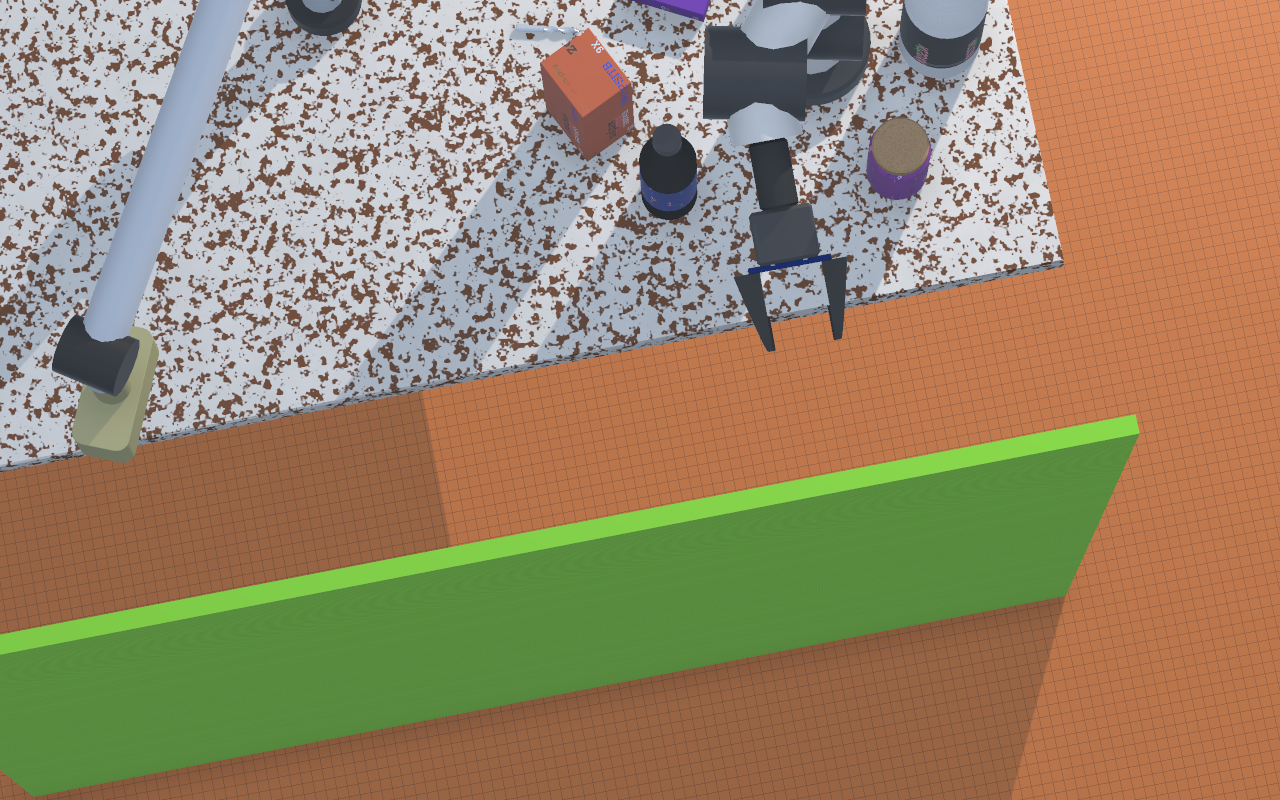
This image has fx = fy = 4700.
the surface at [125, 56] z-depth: 506cm
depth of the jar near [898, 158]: 491cm
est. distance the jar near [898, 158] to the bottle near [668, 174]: 25cm
